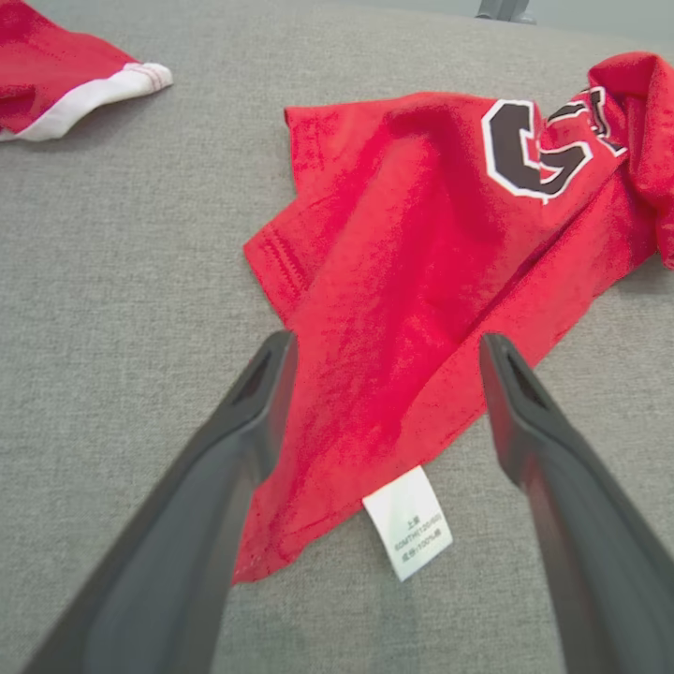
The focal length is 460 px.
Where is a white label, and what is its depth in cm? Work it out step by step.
Pixel: (407, 522)
Edges: (391, 483), (428, 561)
Span in pixels = sqrt((428 - 391)**2 + (561 - 483)**2) = 86 px
Actual span ~ 3.1 cm
Distance from the camera = focal length * actual span / span in pixels = 460 * 3.1 / 86 = 16.6 cm
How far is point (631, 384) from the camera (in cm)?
21.9
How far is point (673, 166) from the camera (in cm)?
21.3
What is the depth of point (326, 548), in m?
0.176
